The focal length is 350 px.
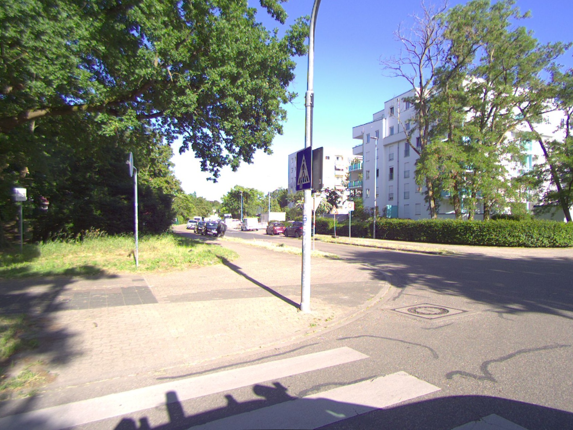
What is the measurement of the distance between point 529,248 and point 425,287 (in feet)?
49.1

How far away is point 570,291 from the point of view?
8.01 metres

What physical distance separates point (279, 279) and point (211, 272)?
1.96 m

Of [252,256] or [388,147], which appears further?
[388,147]

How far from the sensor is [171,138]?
1965 cm

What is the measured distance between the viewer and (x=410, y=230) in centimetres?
2735

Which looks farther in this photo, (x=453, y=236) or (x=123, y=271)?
(x=453, y=236)

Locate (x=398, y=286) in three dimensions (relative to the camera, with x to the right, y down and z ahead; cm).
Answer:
(283, 174, 894)

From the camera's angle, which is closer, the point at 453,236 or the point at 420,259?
the point at 420,259

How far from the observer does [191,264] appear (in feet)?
36.5

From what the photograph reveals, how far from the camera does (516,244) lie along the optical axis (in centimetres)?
2134

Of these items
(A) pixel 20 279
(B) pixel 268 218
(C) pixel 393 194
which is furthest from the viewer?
(B) pixel 268 218

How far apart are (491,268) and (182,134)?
1776cm

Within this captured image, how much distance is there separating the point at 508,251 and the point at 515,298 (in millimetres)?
12757

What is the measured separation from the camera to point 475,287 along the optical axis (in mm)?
8627

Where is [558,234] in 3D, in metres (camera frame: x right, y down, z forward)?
(16.20, 1.14, 21.01)

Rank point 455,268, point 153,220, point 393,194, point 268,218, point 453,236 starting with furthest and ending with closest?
point 268,218 → point 393,194 → point 153,220 → point 453,236 → point 455,268

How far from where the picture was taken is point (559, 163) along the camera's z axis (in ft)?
99.9

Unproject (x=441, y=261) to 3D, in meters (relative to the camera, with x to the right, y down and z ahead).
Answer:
(6.03, 1.72, 13.74)

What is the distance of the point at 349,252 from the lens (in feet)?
57.6

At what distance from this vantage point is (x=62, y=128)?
1647cm

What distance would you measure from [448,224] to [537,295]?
56.5 feet

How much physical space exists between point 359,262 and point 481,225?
12668 mm
